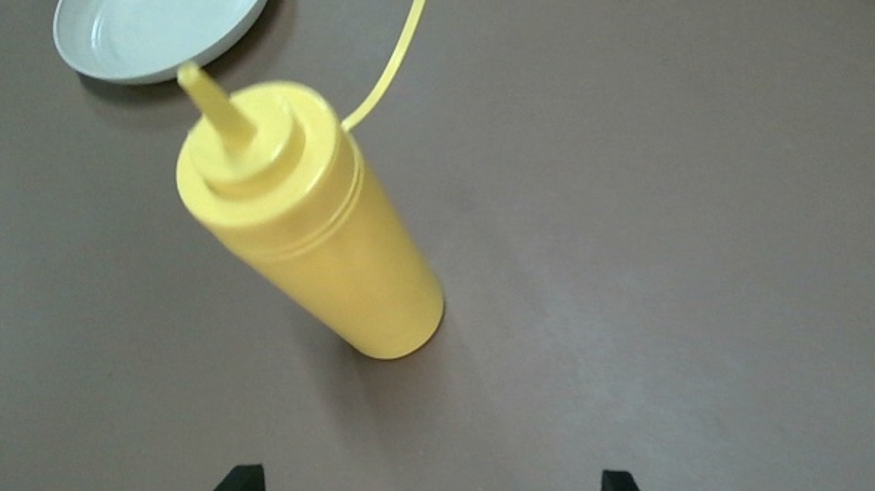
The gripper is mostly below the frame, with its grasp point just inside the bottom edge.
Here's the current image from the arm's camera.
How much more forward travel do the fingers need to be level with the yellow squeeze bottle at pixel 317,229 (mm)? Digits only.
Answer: 48
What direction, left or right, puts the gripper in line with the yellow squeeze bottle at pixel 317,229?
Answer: left
